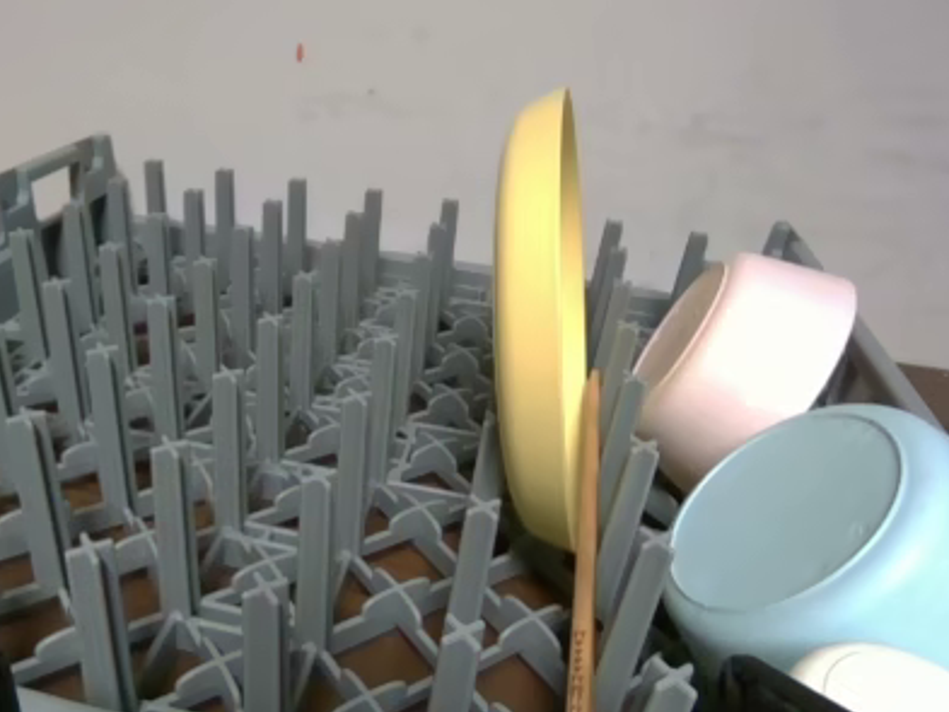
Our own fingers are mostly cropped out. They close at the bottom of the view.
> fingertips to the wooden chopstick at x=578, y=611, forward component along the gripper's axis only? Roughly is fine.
143 mm.
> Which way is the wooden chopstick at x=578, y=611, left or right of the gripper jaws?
Right.
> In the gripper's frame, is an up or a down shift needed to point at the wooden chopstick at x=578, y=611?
Down.
